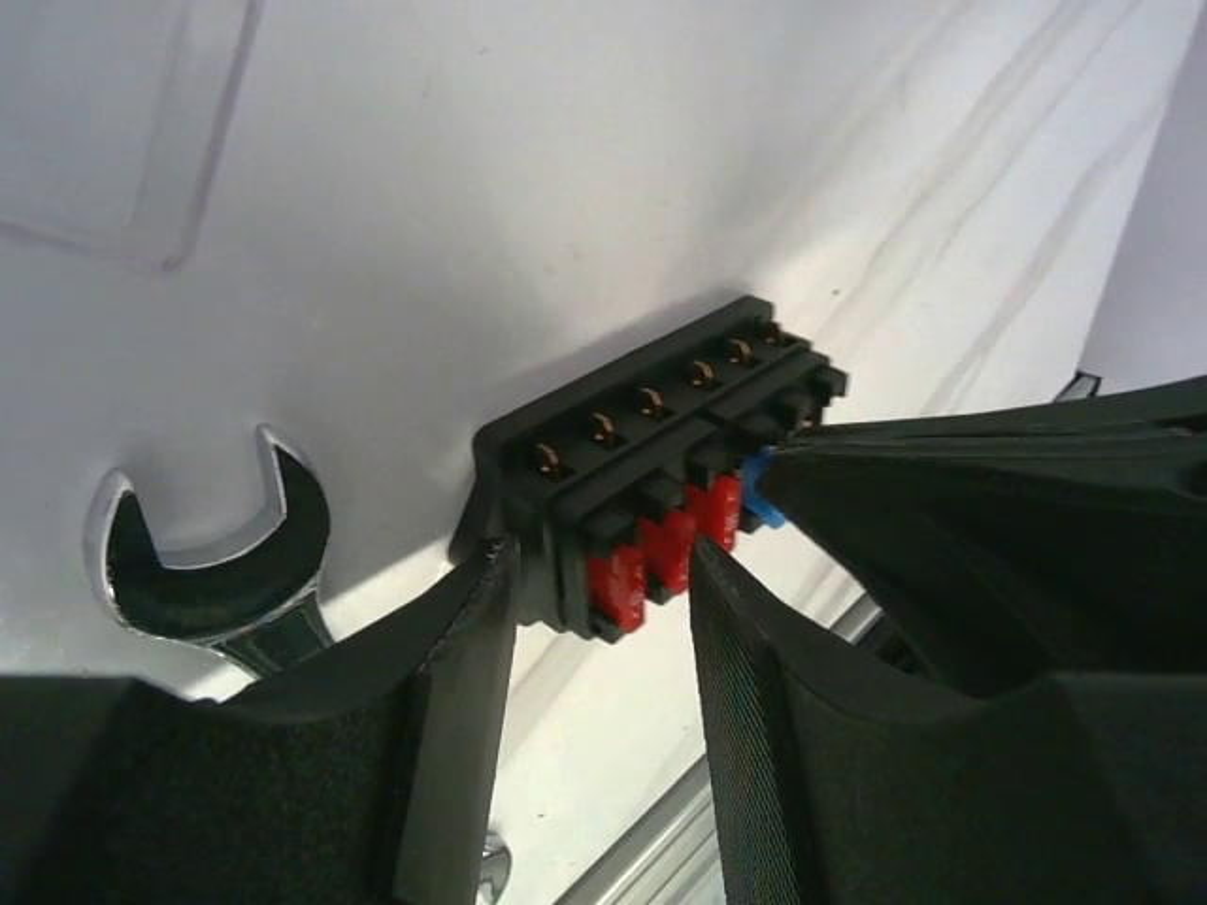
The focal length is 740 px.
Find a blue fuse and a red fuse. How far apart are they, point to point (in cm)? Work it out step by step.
Blue fuse: pixel (751, 470), depth ≈ 16.9 cm
Red fuse: pixel (617, 575), depth ≈ 14.4 cm
Offset in the image plane ≈ 3.7 cm
Depth offset = 16.9 - 14.4 = 2.5 cm
Straight-line distance = √(offset in the image plane² + depth offset²) = √(3.7² + 2.5²) = 4.5 cm
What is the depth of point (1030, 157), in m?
0.315
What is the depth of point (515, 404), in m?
0.154
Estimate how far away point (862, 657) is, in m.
0.084
